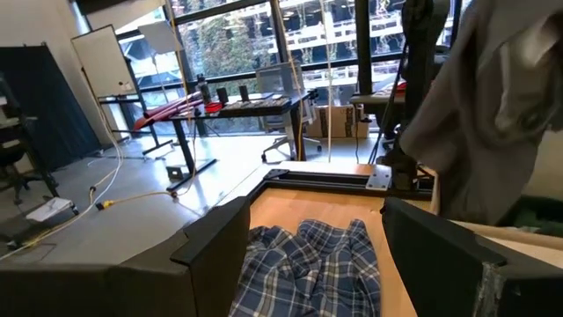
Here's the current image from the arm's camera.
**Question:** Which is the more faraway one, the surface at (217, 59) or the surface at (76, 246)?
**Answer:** The surface at (217, 59), it's more distant.

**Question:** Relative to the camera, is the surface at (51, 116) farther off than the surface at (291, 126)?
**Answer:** Yes

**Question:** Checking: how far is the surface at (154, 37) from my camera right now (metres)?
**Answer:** The camera is 3.56 m from the surface at (154, 37).

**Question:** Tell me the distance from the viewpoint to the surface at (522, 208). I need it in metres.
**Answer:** Approximately 0.38 m.

